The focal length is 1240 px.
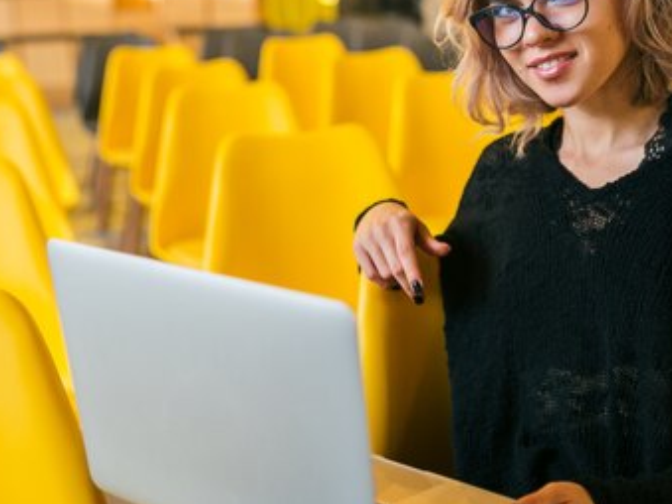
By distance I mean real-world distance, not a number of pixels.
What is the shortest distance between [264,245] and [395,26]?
5.08 metres

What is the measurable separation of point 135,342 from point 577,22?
0.63 metres

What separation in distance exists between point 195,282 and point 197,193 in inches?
108

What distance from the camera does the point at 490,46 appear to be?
5.19 feet

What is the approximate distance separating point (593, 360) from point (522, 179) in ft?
0.84

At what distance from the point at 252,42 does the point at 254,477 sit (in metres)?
7.03

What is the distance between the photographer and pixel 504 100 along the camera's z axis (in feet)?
5.29

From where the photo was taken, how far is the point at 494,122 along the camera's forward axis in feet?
5.50

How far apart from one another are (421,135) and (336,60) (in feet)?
4.68

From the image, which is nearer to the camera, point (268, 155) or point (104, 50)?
point (268, 155)

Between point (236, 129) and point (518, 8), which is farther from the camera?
point (236, 129)

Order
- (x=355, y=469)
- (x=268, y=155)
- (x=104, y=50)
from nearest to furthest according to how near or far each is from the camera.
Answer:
(x=355, y=469)
(x=268, y=155)
(x=104, y=50)

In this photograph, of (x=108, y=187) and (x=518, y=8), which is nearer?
(x=518, y=8)

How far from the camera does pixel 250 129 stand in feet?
12.7

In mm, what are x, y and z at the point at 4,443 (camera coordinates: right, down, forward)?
(-386, 223, 1456)

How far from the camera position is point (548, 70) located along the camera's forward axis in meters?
1.42

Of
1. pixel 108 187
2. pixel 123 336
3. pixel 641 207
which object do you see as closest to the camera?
pixel 123 336

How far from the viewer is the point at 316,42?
6.13 metres

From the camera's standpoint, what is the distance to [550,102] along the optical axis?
144 cm

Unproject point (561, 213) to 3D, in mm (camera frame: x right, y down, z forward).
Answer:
(267, -46, 1458)

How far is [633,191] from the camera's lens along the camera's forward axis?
4.58 ft

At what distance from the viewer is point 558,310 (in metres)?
1.44

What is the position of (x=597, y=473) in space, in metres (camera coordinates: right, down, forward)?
(0.30, 0.25, 1.41)
